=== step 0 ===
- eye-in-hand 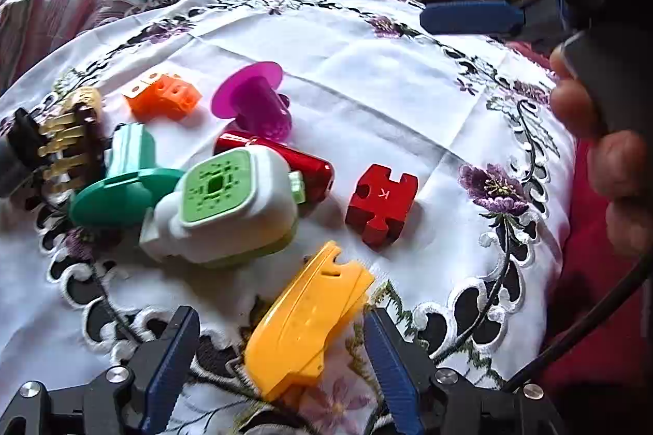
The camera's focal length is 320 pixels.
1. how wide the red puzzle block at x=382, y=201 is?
approximately 3.2 cm
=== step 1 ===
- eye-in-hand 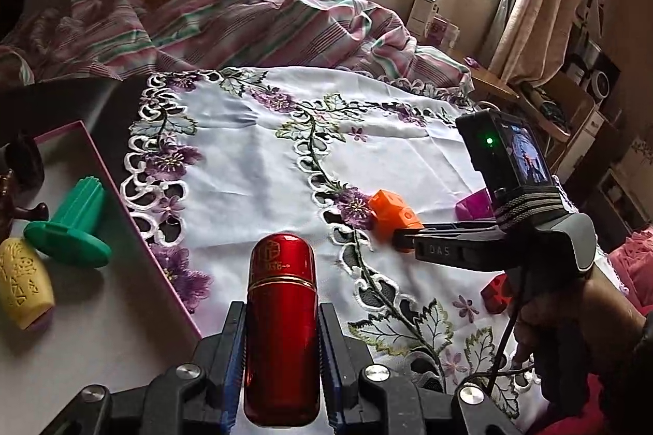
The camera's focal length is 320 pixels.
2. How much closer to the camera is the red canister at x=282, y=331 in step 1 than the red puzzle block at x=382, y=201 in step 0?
6.1 cm
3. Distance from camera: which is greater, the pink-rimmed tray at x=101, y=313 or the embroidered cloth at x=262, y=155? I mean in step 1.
the embroidered cloth
